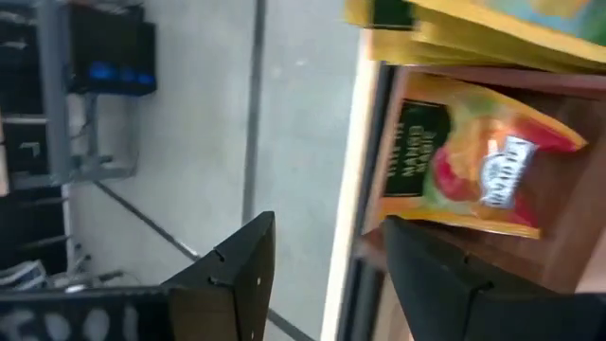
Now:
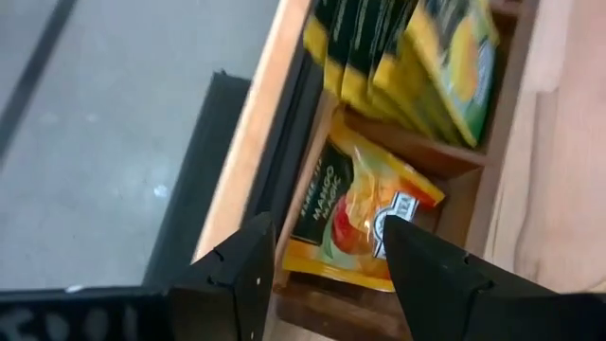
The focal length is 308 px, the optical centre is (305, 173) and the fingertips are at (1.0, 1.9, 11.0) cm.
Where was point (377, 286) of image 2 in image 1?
[497, 229]
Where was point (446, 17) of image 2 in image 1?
out of view
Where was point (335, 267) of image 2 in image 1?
[444, 214]
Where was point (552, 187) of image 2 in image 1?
out of view
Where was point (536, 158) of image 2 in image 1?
out of view
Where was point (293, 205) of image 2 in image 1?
[382, 167]
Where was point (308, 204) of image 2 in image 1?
[396, 165]
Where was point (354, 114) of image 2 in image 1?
[433, 69]
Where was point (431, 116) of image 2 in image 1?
[524, 51]
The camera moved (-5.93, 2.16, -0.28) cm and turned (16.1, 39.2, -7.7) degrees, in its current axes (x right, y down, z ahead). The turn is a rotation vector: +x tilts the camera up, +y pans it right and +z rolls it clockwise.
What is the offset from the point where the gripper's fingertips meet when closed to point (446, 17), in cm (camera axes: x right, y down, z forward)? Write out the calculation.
Match in image 1: out of view, so can't triangulate
Estimated depth ≈ 10.6 cm
Right of the camera = (x − centre x) × depth / focal length = (446 − 305) × 10.6 / 308 = 4.9 cm
Down from the camera = (y − centre y) × depth / focal length = (17 − 173) × 10.6 / 308 = -5.4 cm
Offset = (right, down, depth) − fingertips = (4.9, -5.4, 10.6) − (1.0, 1.9, 11.0) = (3.9, -7.3, -0.4) cm
Between the fingers? no
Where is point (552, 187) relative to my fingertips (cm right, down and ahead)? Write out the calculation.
Match in image 1: out of view, so can't triangulate
Estimated depth ≈ 17.8 cm
Right of the camera ≈ 14.5 cm
Down from the camera ≈ 0.8 cm
Offset = (right, down, depth) − fingertips = (14.5, 0.8, 17.8) − (1.0, 1.9, 11.0) = (13.5, -1.1, 6.8) cm
Between the fingers? no
